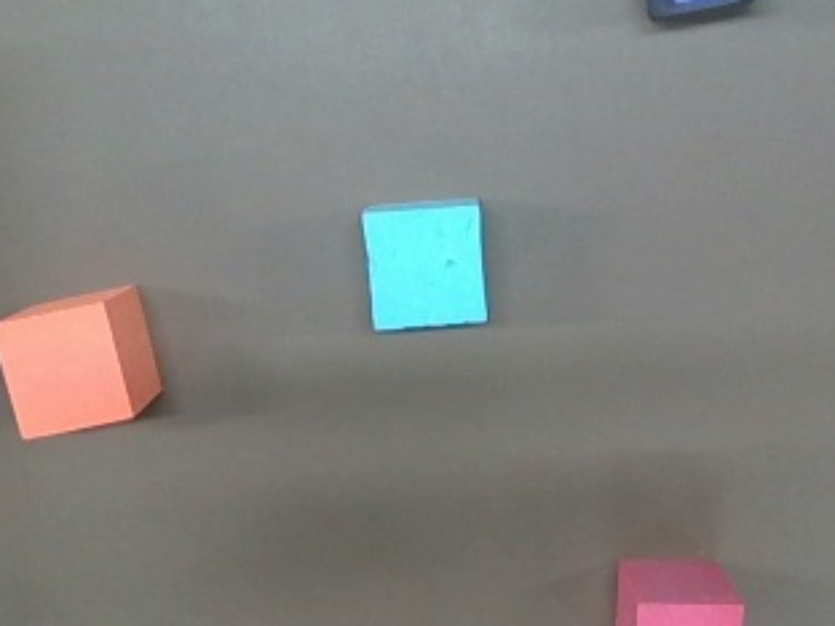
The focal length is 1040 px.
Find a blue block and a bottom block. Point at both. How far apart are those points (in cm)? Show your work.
Blue block: pixel (424, 247), depth ~ 51.6 cm
Bottom block: pixel (678, 608), depth ~ 55.7 cm
Difference in the image plane ~ 23.4 cm
Depth difference = 55.7 - 51.6 = 4.1 cm
Straight-line distance = sqrt(difference in the image plane**2 + depth difference**2) = sqrt(23.4**2 + 4.1**2) = 23.8 cm
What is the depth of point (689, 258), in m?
0.579
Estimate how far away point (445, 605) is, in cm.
61.7
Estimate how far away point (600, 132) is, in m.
0.565
